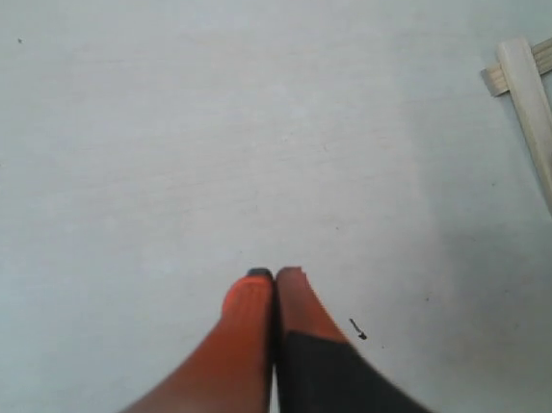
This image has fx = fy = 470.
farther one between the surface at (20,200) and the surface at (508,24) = the surface at (508,24)
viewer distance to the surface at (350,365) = 8 cm
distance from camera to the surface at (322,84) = 27 cm
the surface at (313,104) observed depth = 27 cm
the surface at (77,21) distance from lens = 25 cm
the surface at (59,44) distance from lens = 25 cm
